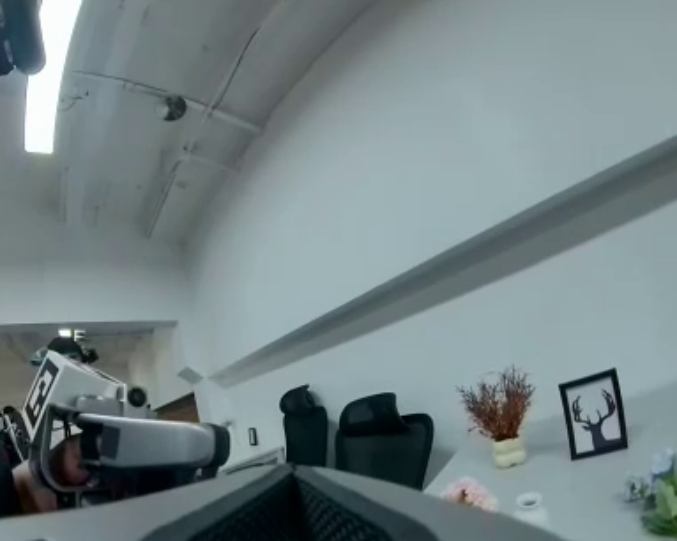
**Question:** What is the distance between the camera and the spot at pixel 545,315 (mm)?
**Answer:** 891 millimeters

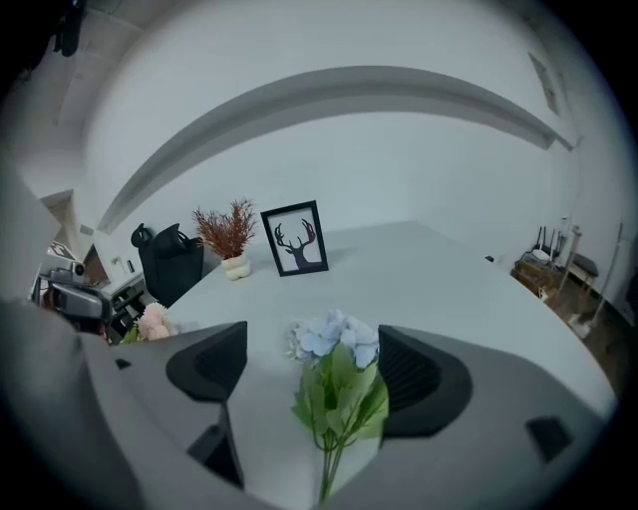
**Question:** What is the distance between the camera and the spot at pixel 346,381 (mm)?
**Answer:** 106 millimeters

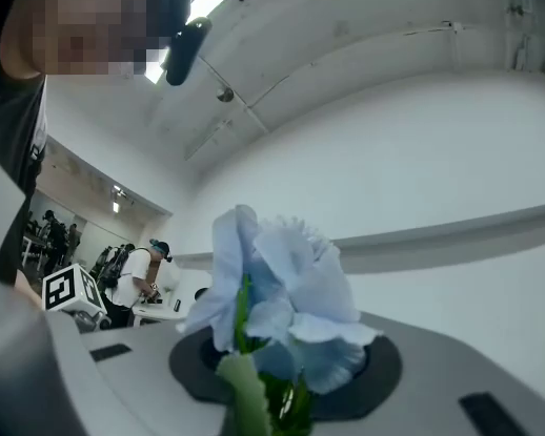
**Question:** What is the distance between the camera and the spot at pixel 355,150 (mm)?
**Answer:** 970 millimeters

